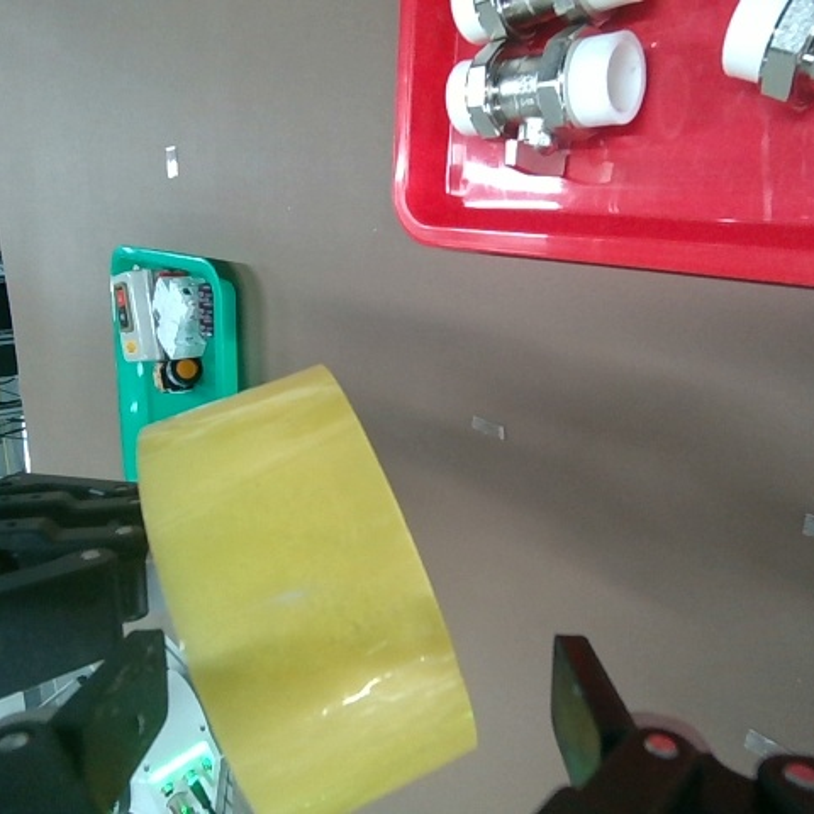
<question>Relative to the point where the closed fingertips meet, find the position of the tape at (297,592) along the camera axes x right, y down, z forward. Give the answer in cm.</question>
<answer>-1.6, -1.5, -0.4</answer>
